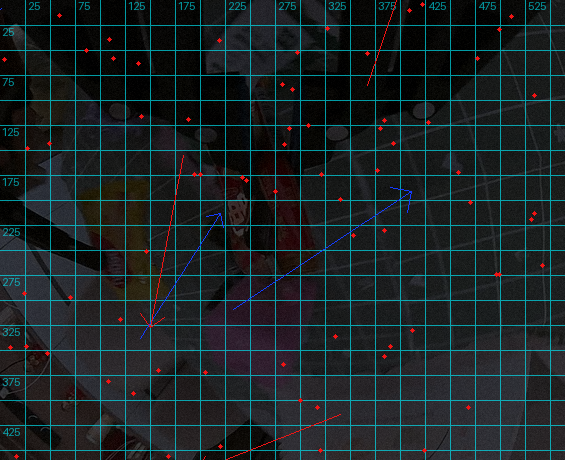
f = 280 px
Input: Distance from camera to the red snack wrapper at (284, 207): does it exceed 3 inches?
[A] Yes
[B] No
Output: [A]
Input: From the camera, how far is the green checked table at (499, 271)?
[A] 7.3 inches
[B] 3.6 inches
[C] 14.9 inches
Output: [A]
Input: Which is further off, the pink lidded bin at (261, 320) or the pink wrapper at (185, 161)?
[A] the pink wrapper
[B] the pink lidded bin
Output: [A]
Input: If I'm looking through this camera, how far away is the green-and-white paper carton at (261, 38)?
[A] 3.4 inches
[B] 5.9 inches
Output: [B]
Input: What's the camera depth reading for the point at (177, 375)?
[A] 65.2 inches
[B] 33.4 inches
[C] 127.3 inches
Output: [B]
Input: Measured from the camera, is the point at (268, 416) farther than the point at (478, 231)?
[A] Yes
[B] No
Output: [A]
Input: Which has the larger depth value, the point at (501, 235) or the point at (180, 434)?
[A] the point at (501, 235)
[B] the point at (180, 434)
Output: [B]
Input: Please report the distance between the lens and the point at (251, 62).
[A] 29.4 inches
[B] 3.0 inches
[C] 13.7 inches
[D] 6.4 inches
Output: [D]
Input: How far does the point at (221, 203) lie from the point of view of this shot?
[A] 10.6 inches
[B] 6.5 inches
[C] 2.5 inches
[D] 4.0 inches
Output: [A]
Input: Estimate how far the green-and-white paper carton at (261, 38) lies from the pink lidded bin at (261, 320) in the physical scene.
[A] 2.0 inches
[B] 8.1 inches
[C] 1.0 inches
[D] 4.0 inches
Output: [B]
